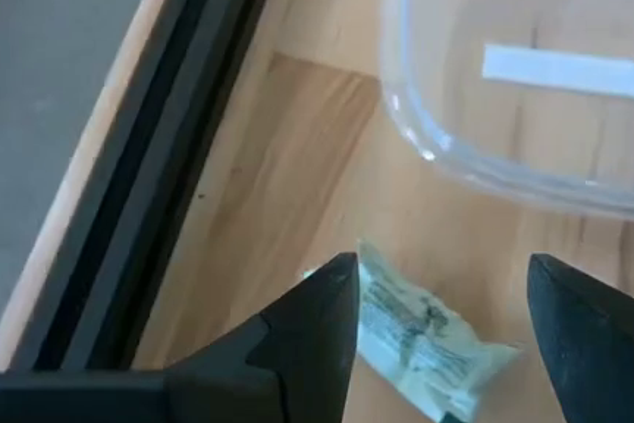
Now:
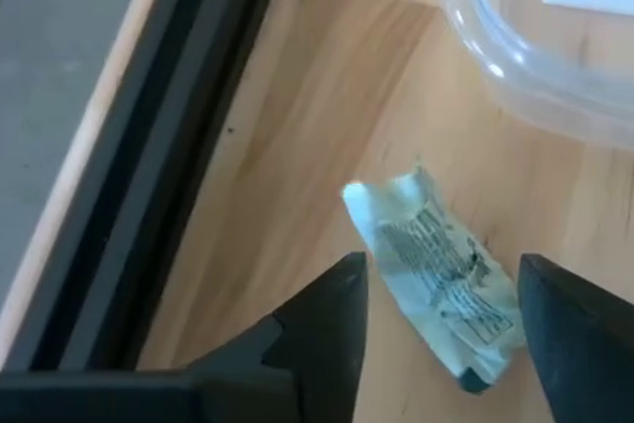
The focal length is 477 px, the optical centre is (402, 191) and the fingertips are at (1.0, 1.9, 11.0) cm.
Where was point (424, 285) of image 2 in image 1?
[390, 346]
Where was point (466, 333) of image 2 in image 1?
[437, 381]
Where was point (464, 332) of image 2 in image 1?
[436, 381]
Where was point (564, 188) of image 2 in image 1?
[504, 247]
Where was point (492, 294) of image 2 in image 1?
[453, 342]
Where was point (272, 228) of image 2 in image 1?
[241, 286]
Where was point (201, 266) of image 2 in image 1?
[175, 321]
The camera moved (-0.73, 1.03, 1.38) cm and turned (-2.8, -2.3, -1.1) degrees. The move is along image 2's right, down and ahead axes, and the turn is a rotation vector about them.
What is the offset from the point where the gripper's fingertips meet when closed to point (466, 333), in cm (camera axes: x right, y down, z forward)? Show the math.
Match in image 1: (437, 381)
Lens distortion: small
With the camera's turn undone = (437, 381) rotated by (2.8, 2.3, 1.1) degrees = (452, 356)
Disparity in y = 356 - 333 = 23 px
Pixels from centre = 356 - 191 = 165 px
Depth = (focal length × move down - pixels from centre × move ahead) / disparity = (477 × 1.03 - 165 × 1.38) / 23 = (491.31 - 227.7) / 23 = 263.61 / 23 = 11.5 cm
Right of the camera = (x - centre x) × depth / focal length = (466 - 402) × 11.5 / 477 = 1.5 cm
Down from the camera = (y - centre y) × depth / focal length = (333 - 191) × 11.5 / 477 = 3.4 cm
Offset = (right, down, depth) - fingertips = (1.5, 3.4, 11.5) - (1.0, 1.9, 11.0) = (0.5, 1.5, 0.5) cm
Would closing now pinch that exact spot? maybe
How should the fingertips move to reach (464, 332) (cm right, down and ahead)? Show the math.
Match in image 1: (436, 381)
Lens distortion: small
With the camera's turn undone = (436, 381) rotated by (2.8, 2.3, 1.1) degrees = (451, 356)
Disparity in y = 356 - 332 = 24 px
Pixels from centre = 356 - 191 = 165 px
Depth = (focal length × move down - pixels from centre × move ahead) / disparity = (477 × 1.03 - 165 × 1.38) / 24 = (491.31 - 227.7) / 24 = 263.61 / 24 = 11.0 cm
Right of the camera = (x - centre x) × depth / focal length = (464 - 402) × 11.0 / 477 = 1.4 cm
Down from the camera = (y - centre y) × depth / focal length = (332 - 191) × 11.0 / 477 = 3.3 cm
Offset = (right, down, depth) - fingertips = (1.4, 3.3, 11.0) - (1.0, 1.9, 11.0) = (0.4, 1.4, 0.0) cm
Would closing now pinch that exact spot? maybe
